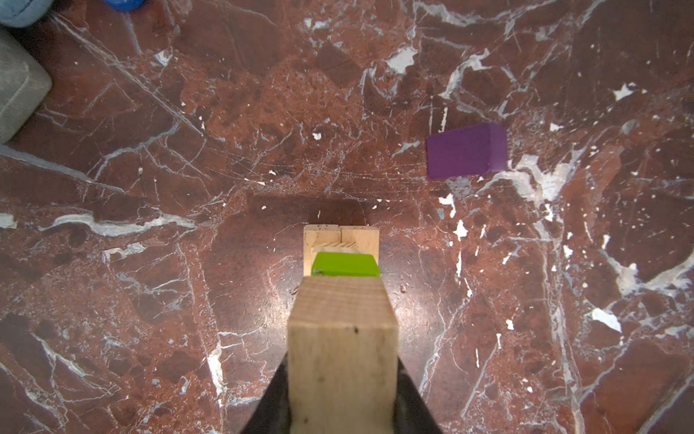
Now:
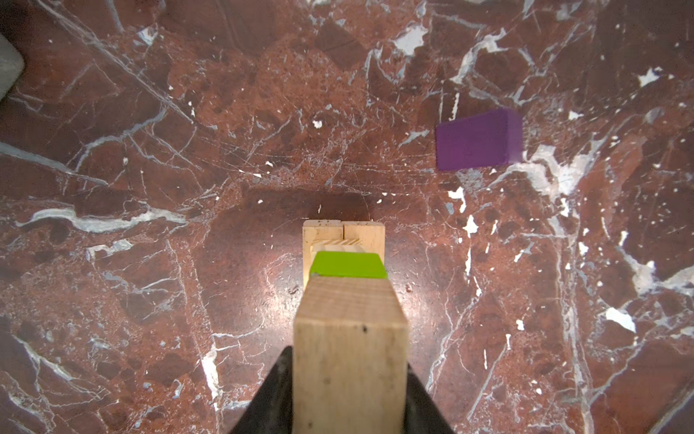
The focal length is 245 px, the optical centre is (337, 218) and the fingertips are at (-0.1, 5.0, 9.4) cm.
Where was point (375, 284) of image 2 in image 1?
[367, 284]
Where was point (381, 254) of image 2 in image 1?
[375, 256]
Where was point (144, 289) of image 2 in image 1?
[154, 290]
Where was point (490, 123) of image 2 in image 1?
[474, 134]
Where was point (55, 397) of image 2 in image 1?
[68, 393]
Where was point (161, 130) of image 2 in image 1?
[173, 142]
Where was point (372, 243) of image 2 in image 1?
[367, 246]
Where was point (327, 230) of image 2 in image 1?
[326, 233]
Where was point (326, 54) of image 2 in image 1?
[324, 73]
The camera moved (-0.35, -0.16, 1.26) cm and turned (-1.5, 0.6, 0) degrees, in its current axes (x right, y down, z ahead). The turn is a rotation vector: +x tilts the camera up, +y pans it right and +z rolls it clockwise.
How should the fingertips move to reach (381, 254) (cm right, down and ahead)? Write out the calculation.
In image 1: (375, 256)
Lens distortion: small
With the camera's turn undone = (375, 256) rotated by (1.5, -0.6, 0) degrees = (372, 249)
Shift in x = 372 - 381 = -9 px, too small to triangulate
Estimated depth ≈ 14.9 cm
Right of the camera = (x - centre x) × depth / focal length = (381 - 337) × 14.9 / 245 = 2.7 cm
Down from the camera = (y - centre y) × depth / focal length = (254 - 218) × 14.9 / 245 = 2.2 cm
From the fingertips = (right, down, depth) - fingertips = (2.7, 2.2, 14.9) - (-0.1, 5.0, 9.4) = (2.8, -2.8, 5.5) cm
Between the fingers? no
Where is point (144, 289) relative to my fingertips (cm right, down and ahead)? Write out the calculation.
In image 1: (154, 290)
Lens distortion: small
With the camera's turn undone = (154, 290) rotated by (1.5, -0.6, 0) degrees = (151, 284)
Shift in x = 151 - 144 = 7 px, too small to triangulate
Estimated depth ≈ 18.6 cm
Right of the camera ≈ -14.7 cm
Down from the camera ≈ 5.1 cm
From the fingertips = (right, down, depth) - fingertips = (-14.7, 5.1, 18.6) - (-0.1, 5.0, 9.4) = (-14.6, 0.1, 9.2) cm
Between the fingers? no
